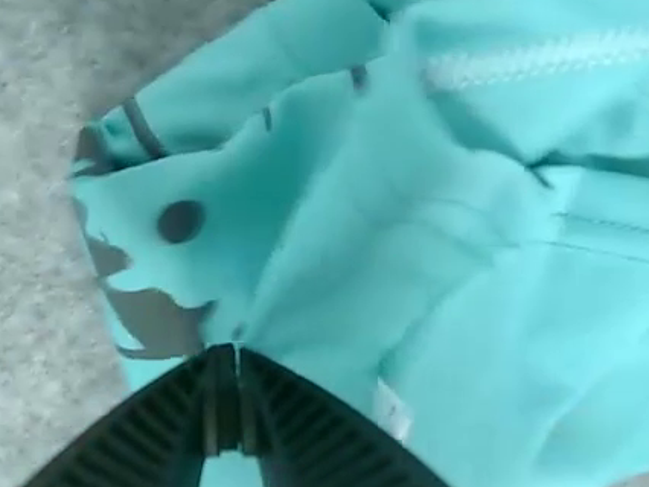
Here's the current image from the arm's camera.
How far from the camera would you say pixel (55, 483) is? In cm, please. 8.9 centimeters
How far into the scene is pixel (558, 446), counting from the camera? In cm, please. 17.3 centimeters
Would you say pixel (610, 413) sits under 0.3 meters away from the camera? Yes
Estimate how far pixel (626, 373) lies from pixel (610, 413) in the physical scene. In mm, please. 11 millimeters
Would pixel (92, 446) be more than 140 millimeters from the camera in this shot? No
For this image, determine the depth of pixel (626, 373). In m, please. 0.174 meters
